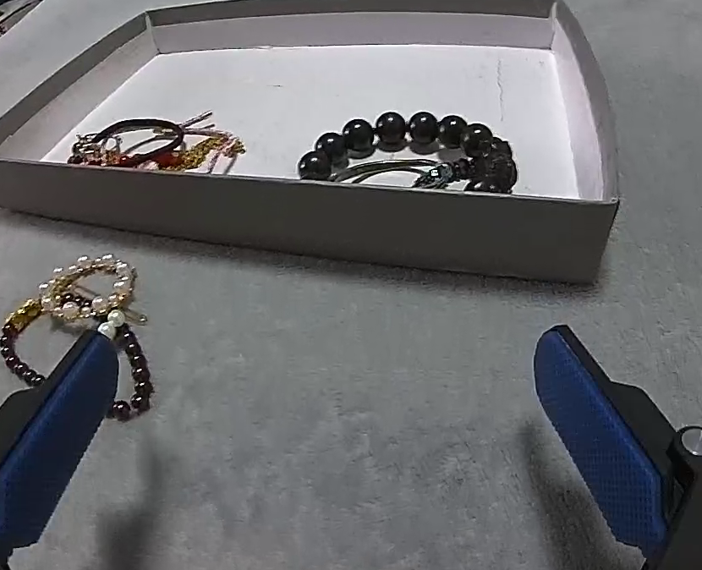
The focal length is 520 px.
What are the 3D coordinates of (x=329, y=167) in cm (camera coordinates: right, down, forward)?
(-0.9, -4.8, 21.0)

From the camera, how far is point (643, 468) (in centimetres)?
6.9

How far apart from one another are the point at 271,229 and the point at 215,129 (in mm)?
108

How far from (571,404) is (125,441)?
123 millimetres

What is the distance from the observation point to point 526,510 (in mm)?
120

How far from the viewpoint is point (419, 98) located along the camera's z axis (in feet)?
0.841

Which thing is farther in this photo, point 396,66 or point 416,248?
point 396,66

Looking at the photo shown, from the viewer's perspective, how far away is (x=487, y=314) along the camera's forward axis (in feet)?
0.541

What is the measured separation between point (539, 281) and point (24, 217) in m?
0.240

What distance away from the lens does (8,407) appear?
7.7 cm

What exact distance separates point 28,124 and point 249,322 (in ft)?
0.648

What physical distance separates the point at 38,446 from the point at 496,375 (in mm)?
121

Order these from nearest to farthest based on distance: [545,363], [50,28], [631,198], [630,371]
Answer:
[545,363]
[630,371]
[631,198]
[50,28]

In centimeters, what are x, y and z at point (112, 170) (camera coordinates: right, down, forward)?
(-9.0, -4.1, 17.9)

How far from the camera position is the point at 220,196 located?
0.575 feet

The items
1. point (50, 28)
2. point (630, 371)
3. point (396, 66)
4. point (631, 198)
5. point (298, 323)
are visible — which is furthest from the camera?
point (50, 28)

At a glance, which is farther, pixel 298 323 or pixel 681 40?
pixel 681 40

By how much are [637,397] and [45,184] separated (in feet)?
0.755

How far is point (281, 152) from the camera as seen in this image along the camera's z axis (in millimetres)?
237

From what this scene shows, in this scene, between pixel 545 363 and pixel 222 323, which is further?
pixel 222 323

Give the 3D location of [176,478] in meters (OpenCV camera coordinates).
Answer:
(-0.048, 0.057, 0.135)

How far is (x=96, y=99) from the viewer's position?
0.972 ft

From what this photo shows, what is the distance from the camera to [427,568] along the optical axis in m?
0.114
